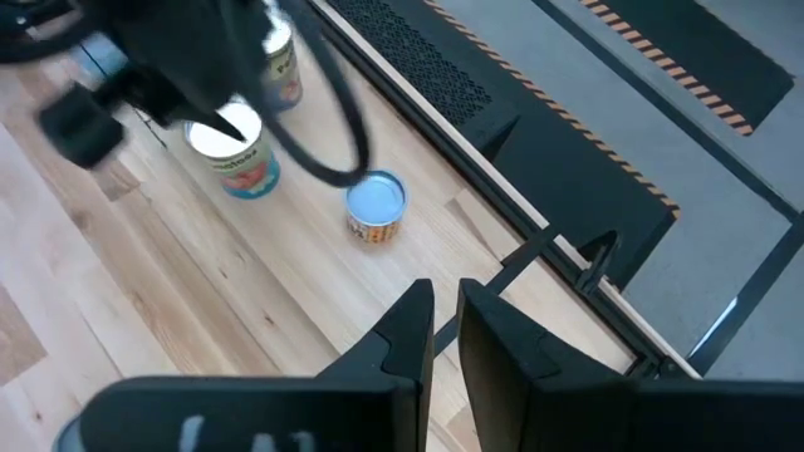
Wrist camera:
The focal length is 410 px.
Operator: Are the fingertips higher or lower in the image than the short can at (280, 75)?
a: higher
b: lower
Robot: b
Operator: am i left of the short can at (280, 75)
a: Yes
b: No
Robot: b
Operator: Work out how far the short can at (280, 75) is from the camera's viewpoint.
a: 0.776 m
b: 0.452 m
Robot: b
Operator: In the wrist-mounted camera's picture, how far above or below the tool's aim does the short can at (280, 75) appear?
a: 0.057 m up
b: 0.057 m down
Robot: a
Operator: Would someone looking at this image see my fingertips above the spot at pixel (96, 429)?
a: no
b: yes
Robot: b
